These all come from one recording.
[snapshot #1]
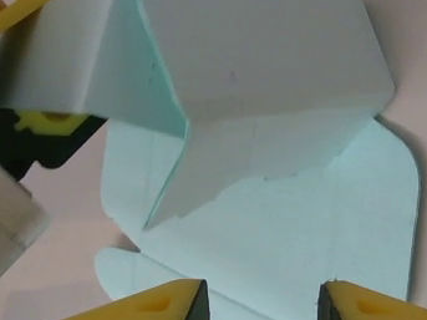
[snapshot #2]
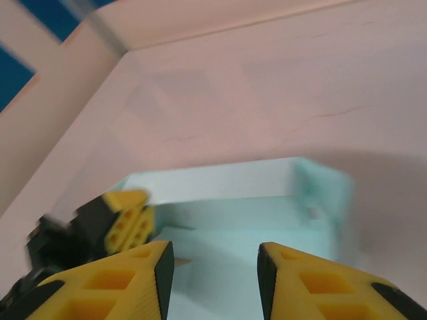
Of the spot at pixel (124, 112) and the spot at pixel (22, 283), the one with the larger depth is the spot at pixel (124, 112).
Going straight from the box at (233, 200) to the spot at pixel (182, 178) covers 61 mm.
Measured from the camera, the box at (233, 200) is 232 mm away.
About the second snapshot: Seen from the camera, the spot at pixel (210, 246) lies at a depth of 309 mm.
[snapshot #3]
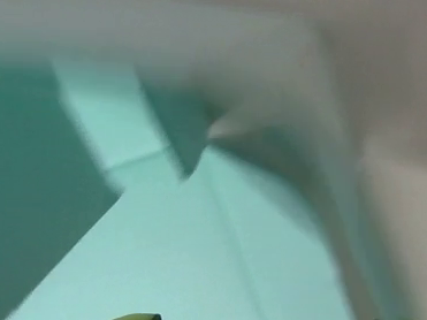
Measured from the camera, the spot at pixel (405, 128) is 118 mm away.
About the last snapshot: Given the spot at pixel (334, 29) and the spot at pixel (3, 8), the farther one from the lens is the spot at pixel (3, 8).
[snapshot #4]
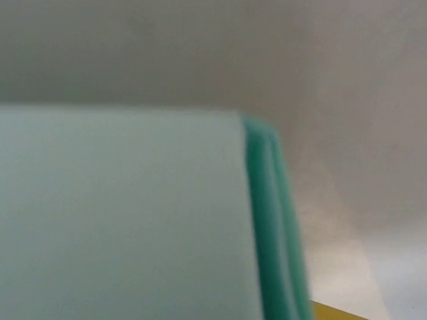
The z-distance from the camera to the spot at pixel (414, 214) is 96 mm.
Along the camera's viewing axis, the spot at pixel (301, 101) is 69 mm out.
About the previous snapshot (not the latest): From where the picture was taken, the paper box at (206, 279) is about 145 mm away.
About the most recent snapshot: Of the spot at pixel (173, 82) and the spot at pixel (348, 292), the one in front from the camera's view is the spot at pixel (173, 82).
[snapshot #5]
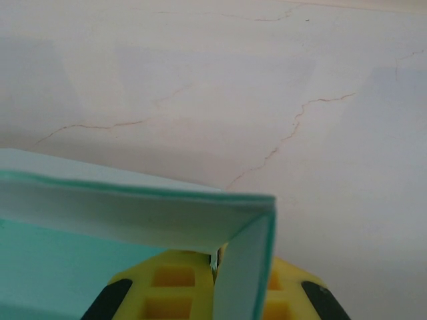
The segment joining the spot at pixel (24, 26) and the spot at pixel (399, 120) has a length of 445 mm.
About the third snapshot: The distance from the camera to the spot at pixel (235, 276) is 142 mm.
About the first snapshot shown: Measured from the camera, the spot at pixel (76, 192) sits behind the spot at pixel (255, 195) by 151 mm.
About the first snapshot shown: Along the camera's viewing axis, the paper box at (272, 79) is 140 mm out.
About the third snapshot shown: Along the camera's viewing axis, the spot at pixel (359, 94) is 120 mm out.
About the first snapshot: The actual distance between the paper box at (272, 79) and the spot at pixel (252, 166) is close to 33 mm.
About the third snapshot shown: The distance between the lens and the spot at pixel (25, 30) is 145 mm.
